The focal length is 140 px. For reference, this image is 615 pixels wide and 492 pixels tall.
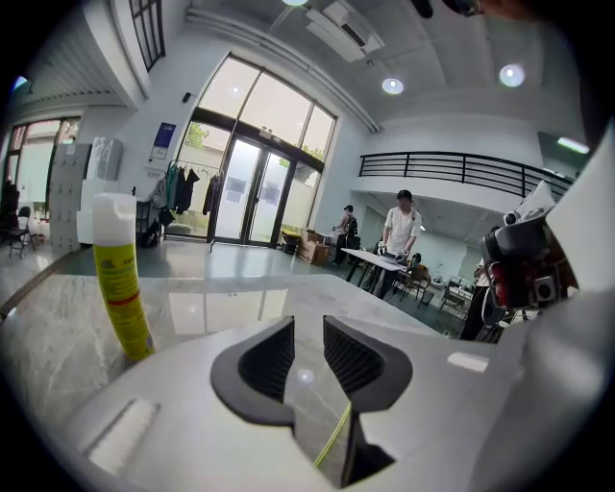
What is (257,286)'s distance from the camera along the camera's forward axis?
1.508 feet

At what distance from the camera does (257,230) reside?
10.918 ft

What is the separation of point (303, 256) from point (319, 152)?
2.927 m

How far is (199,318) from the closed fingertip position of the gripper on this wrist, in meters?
0.308

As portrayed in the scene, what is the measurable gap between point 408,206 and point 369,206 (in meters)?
3.664

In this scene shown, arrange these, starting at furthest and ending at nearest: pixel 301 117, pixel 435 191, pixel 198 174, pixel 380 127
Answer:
1. pixel 380 127
2. pixel 301 117
3. pixel 435 191
4. pixel 198 174

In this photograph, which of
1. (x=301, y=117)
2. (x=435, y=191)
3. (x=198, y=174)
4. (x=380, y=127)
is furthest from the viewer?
(x=380, y=127)

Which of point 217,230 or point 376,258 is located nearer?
point 376,258

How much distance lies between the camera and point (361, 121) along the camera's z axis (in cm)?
357.5

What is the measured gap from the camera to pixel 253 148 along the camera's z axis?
2693 millimetres

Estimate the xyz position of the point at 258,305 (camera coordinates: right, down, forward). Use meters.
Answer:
(-0.132, 0.164, 0.375)

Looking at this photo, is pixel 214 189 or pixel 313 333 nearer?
pixel 313 333

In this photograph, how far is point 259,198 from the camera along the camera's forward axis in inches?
123.83

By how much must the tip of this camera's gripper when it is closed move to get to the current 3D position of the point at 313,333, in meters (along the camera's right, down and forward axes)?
(0.009, 0.160, 0.210)

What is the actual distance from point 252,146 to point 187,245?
7.899 feet

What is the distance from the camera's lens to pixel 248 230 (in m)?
3.199

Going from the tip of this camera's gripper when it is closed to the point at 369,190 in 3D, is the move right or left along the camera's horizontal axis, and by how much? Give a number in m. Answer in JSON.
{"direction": "right", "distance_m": 1.810}

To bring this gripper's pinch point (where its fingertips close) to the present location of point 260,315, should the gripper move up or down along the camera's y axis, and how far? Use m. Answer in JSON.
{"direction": "down", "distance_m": 0.123}

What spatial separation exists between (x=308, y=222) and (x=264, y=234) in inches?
51.76

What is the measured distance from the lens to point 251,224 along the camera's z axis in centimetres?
320.0

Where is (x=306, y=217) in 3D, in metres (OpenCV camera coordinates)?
(-0.020, -0.798, 4.022)

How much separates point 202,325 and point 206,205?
2465 millimetres

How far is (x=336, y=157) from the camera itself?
3679mm

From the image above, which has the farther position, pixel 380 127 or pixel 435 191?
pixel 380 127

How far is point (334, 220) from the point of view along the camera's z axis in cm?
430.7

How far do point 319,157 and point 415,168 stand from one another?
8.510 ft

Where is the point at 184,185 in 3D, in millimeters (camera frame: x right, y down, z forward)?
(-1970, -975, 1844)
